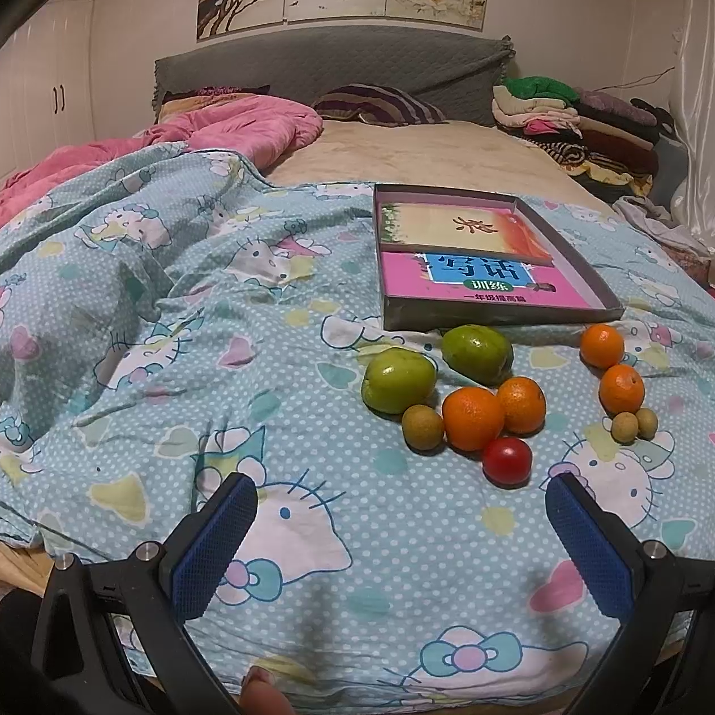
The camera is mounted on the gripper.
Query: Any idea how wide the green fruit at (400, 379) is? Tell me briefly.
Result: The green fruit at (400, 379): about 0.042 metres.
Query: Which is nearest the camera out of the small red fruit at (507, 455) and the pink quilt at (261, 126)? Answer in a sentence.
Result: The nearer one is the small red fruit.
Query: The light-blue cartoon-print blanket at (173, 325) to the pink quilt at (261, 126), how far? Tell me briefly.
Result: About 0.734 metres.
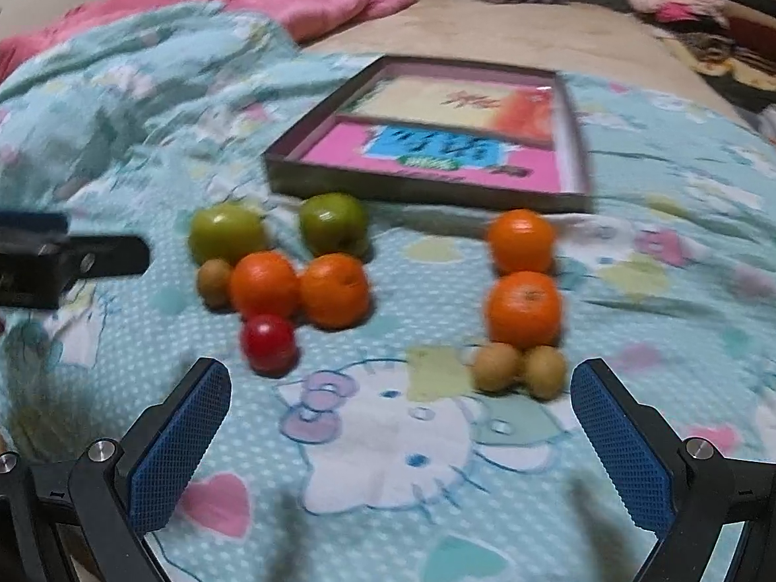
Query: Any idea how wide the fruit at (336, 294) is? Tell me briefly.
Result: The fruit at (336, 294): about 0.035 metres.
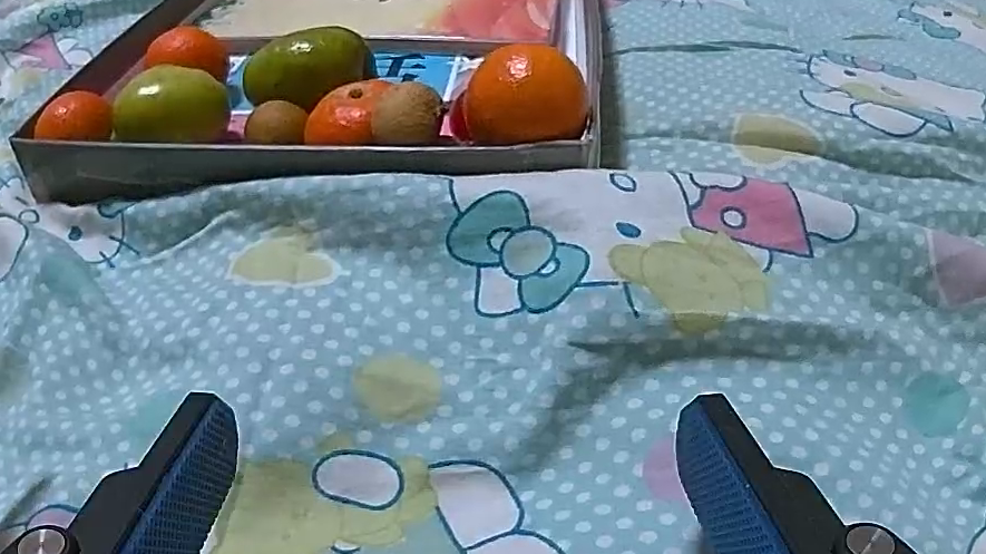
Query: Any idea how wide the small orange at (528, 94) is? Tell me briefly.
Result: The small orange at (528, 94): about 0.038 metres.
